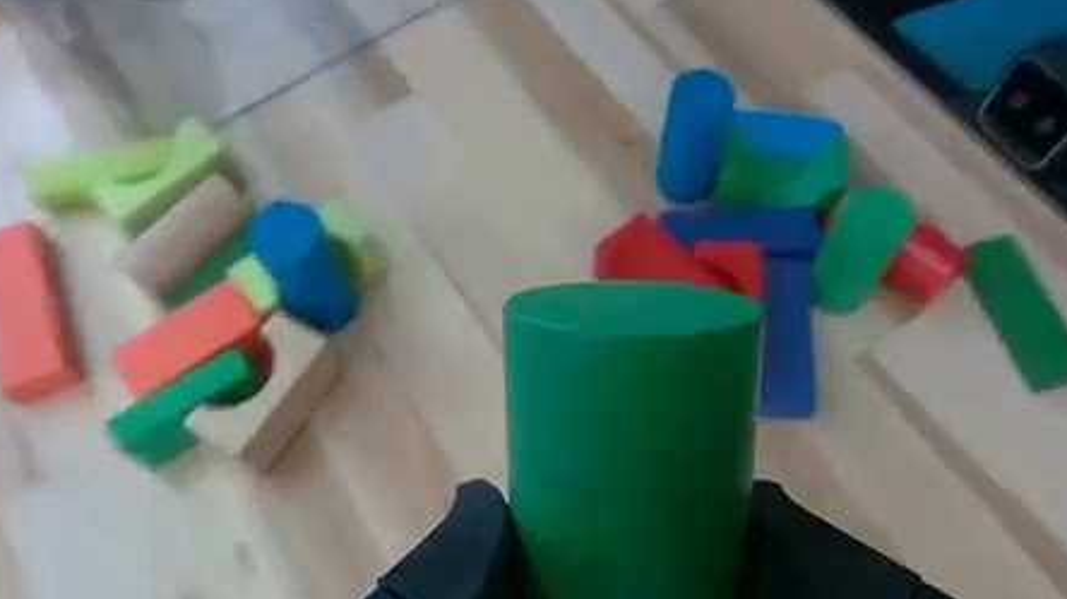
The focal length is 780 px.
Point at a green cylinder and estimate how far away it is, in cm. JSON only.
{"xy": [628, 354], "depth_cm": 7.5}
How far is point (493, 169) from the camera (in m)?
0.400
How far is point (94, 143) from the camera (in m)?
0.412
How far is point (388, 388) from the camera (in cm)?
35.1
